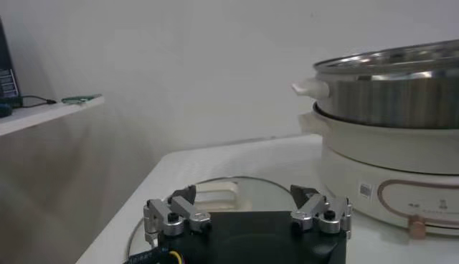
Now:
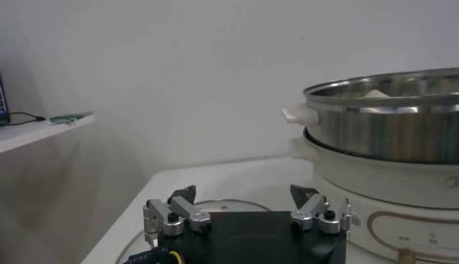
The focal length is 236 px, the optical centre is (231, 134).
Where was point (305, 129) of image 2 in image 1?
[315, 104]
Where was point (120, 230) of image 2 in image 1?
[133, 206]
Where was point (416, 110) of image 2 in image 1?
[430, 75]
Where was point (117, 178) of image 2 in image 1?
[128, 160]
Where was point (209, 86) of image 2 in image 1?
[217, 66]
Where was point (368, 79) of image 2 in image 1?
[380, 54]
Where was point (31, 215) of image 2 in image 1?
[47, 197]
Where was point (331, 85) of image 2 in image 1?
[342, 60]
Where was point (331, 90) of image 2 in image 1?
[341, 64]
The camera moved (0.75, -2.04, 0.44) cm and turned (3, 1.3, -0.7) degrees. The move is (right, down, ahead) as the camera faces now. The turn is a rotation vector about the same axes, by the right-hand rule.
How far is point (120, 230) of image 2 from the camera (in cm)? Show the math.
In image 1: (133, 206)
Lens distortion: small
Without the rotation = (133, 206) rotated by (-3, -1.3, 0.7) degrees = (124, 219)
Shift in y = 219 − 230 = -11 px
Pixels from centre = 219 − 134 = 85 px
Depth = (focal length × move down − pixels from centre × move ahead) ÷ shift = (236 × (-2.04) − 85 × 0.44) ÷ (-11) = (-481.44 − 37.4) ÷ (-11) = -518.84 ÷ (-11) = 47.2 cm
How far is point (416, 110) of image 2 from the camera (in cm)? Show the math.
In image 1: (430, 75)
Lens distortion: small
Without the rotation = (430, 75) rotated by (-3, -1.3, 0.7) degrees = (419, 91)
Shift in y = 91 − 110 = -19 px
Pixels from centre = 91 − 134 = -43 px
Depth = (focal length × move down − pixels from centre × move ahead) ÷ shift = (236 × (-2.04) − (-43) × 0.44) ÷ (-19) = (-481.44 − (-18.92)) ÷ (-19) = -462.52 ÷ (-19) = 24.3 cm
